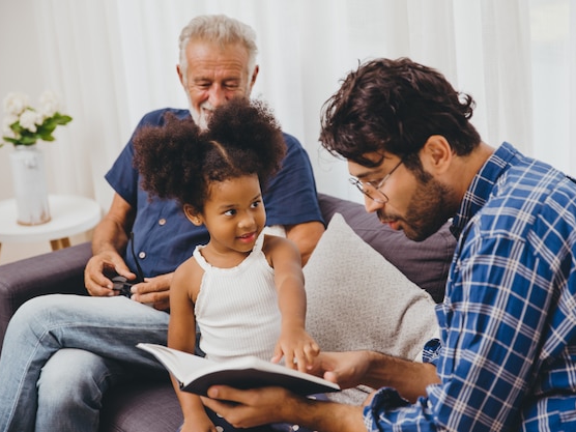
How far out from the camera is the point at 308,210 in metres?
2.28

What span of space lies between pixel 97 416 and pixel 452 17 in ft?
4.48

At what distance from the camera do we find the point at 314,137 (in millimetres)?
2597

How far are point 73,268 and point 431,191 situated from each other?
4.75 feet

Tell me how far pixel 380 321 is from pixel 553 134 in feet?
2.09

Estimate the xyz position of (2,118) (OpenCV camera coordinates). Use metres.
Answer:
(-1.34, -0.46, 3.79)

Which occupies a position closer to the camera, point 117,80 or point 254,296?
point 254,296

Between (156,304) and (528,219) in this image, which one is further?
(156,304)

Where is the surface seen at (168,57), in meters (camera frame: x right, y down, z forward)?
(-0.45, -0.60, 3.03)

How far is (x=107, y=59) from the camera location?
130 inches

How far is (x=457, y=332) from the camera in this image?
4.15 ft

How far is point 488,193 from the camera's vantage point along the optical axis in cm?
140

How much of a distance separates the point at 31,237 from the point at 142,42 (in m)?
0.86

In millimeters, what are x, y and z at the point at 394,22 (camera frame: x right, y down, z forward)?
(287, -524, 2160)

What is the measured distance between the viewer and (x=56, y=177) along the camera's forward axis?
3.81 m

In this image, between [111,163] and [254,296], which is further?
[111,163]

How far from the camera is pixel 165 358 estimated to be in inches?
59.8

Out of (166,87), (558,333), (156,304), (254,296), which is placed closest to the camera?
(558,333)

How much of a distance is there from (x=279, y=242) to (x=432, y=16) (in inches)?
28.5

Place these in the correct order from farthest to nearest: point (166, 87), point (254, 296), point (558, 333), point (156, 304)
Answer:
1. point (166, 87)
2. point (156, 304)
3. point (254, 296)
4. point (558, 333)

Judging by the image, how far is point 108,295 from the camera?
2372mm

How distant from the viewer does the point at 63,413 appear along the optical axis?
78.9 inches

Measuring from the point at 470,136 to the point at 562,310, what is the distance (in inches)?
14.5
